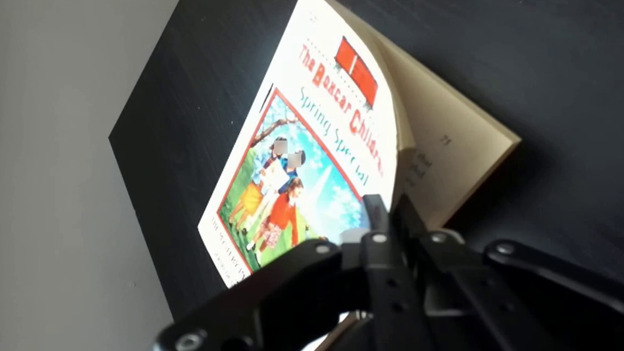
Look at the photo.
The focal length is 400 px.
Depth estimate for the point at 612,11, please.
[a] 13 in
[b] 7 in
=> [b] 7 in
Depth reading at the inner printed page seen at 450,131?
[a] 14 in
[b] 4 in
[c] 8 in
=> [c] 8 in
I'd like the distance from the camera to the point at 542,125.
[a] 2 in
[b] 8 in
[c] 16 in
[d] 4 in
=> [b] 8 in
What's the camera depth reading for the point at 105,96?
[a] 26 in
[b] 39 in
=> [a] 26 in
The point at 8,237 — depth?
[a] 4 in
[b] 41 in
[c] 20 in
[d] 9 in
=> [c] 20 in
